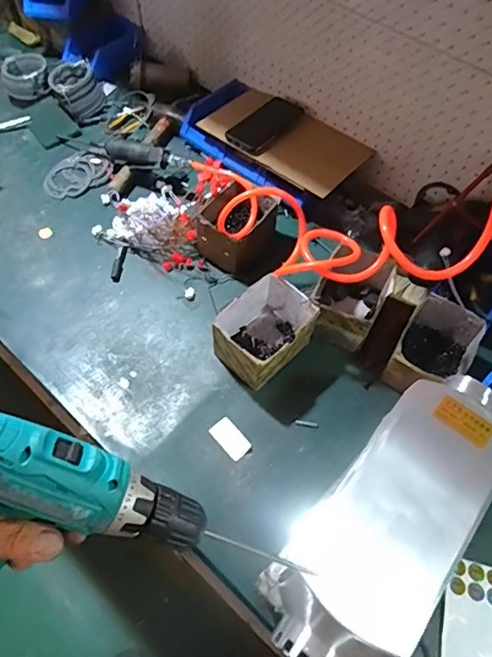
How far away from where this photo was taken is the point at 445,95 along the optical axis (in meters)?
0.821

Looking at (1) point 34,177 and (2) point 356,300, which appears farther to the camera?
(1) point 34,177

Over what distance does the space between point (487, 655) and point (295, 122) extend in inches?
37.64

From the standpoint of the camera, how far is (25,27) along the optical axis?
127.2cm

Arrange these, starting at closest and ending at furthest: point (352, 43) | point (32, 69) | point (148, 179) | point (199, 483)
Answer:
1. point (199, 483)
2. point (352, 43)
3. point (148, 179)
4. point (32, 69)

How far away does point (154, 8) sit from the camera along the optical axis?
121.5cm

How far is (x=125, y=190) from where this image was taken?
3.366ft

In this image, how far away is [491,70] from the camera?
0.756 metres

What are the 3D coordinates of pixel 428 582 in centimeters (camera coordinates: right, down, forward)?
(18.0, 25.0, 49.2)

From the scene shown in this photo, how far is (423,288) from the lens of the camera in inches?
35.26

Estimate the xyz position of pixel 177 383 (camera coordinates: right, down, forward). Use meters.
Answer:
(-0.112, 0.091, 0.819)

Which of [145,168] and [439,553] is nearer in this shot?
[439,553]

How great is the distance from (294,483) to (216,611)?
0.809m

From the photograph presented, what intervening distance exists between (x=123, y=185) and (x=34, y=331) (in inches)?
14.39

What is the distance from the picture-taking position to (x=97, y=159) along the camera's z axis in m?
1.088

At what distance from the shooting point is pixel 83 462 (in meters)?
0.333

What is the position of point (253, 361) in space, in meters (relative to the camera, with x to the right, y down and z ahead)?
(0.011, 0.049, 0.746)

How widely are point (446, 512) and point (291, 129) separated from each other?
0.795m

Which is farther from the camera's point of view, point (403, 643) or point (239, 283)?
point (239, 283)

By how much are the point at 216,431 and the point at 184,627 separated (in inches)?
33.01

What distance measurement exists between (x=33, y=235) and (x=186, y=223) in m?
0.309

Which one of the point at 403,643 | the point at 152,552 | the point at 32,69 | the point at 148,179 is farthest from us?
the point at 152,552

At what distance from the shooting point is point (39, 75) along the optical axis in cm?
116.0
